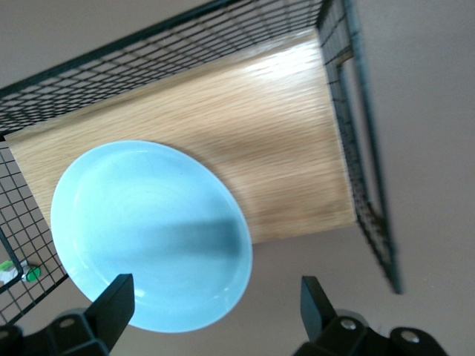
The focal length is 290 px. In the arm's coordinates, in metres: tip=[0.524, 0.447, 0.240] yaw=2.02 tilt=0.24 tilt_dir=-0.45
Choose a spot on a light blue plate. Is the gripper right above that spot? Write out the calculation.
Light blue plate: at (139, 211)
Spot straight below the gripper: (241, 230)
Offset right in the image ≈ -0.094 m
Offset up in the image ≈ 0.007 m
Image right, in the arm's axes = (cos(yaw), sin(yaw)) = (cos(2.02), sin(2.02)) = (-0.434, 0.901)
Image up, in the arm's axes = (-sin(yaw), cos(yaw)) = (-0.901, -0.434)
Move = offset right · image right + offset up · image up = -0.094 · (-0.434, 0.901) + 0.007 · (-0.901, -0.434) = (0.034, -0.088) m
Goal = tip + move = (0.524, 0.447) + (0.034, -0.088) = (0.558, 0.359) m
Length of the move = √(0.034² + (-0.088)²) = 0.094 m
Lined up (within 0.02 m)? 0.094 ≥ 0.02, so no
